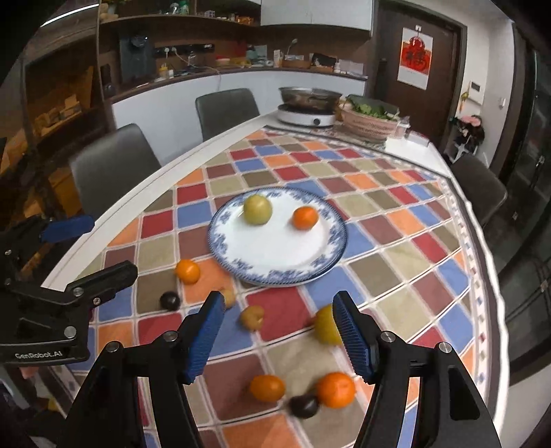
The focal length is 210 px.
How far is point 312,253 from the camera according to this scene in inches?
12.12

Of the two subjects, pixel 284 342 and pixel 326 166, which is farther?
pixel 326 166

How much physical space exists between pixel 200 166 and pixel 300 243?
0.357m

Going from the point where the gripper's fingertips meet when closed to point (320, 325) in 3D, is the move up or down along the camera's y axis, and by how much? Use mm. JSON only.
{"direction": "down", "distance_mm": 55}

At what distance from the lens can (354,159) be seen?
0.559 m

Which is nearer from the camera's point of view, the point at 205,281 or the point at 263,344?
the point at 263,344

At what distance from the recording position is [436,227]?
367mm

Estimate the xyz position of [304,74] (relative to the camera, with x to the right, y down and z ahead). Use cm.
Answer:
(23.6, -148.1, 150.7)

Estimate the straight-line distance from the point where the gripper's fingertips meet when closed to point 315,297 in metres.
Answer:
0.146

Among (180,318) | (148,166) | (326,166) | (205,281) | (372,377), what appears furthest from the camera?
(148,166)

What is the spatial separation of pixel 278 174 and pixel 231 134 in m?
0.350

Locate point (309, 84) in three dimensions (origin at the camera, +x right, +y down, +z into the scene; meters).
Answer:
(0.280, -1.390, 1.560)

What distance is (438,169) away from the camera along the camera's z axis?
1.993 feet

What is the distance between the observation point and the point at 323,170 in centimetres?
49.7

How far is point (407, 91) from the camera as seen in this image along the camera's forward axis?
1506 mm

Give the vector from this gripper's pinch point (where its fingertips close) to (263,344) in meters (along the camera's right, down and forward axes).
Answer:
(-0.018, 0.084, 0.088)

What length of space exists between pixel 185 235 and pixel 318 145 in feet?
1.628

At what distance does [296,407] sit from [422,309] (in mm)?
218

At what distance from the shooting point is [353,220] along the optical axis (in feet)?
1.217

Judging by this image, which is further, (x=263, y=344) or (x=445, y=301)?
(x=445, y=301)

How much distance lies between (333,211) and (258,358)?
0.266 m

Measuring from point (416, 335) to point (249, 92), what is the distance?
1202 millimetres

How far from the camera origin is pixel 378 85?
63.77 inches

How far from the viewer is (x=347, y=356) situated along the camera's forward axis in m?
0.206

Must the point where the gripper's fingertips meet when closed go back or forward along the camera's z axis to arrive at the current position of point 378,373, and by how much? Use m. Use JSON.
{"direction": "back", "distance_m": 0.069}

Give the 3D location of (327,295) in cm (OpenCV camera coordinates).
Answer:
(6.4, 7.5, 26.5)

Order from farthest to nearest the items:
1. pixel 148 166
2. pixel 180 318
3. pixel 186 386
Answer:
pixel 148 166 → pixel 180 318 → pixel 186 386
